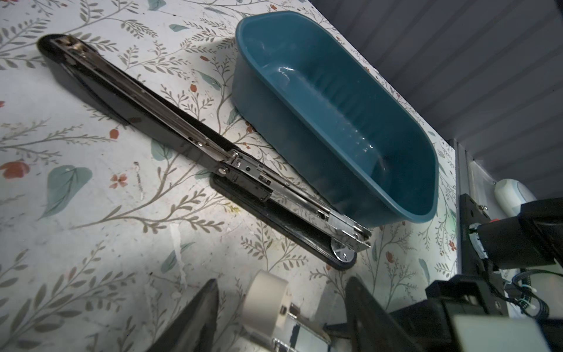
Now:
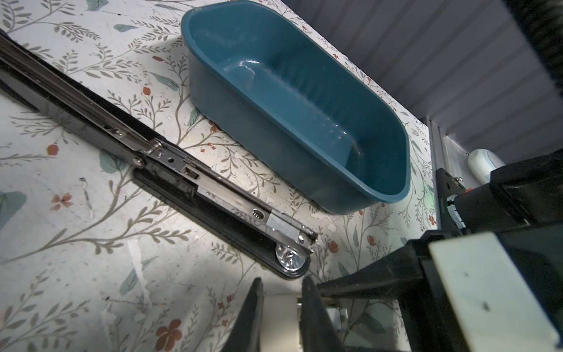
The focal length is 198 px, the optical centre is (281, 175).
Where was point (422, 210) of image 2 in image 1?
[443, 234]
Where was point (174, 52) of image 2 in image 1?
[219, 53]
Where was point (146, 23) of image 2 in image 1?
[196, 24]
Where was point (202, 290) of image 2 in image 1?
[230, 279]
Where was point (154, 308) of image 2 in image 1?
[188, 289]
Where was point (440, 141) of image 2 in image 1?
[466, 166]
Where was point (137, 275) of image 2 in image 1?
[176, 256]
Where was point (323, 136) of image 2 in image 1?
[349, 148]
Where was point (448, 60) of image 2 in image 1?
[483, 84]
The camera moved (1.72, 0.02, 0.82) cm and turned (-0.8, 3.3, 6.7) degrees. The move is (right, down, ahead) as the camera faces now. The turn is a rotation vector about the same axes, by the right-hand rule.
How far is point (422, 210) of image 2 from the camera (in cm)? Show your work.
Match in image 1: (443, 234)
Lens distortion: small
Corrected for the turn = (443, 234) rotated by (0.8, -3.3, -6.7) degrees = (430, 211)
Disparity in x = 430 - 422 = 8 px, too small to triangulate
Depth ≈ 30.1 cm
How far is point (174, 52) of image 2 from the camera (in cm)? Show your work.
Match in image 1: (219, 53)
Lens distortion: small, but non-square pixels can throw off triangulation
Depth ≈ 23.0 cm
